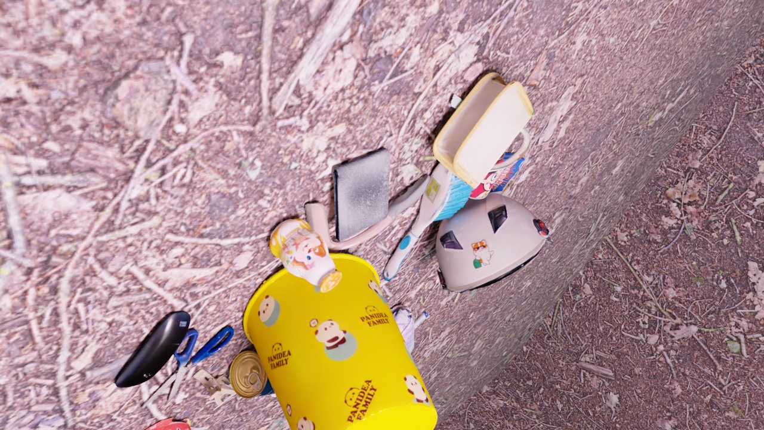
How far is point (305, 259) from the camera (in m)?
0.701
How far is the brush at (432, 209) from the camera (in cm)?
101.2
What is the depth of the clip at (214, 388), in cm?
88.4
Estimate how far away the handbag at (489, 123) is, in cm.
88.3
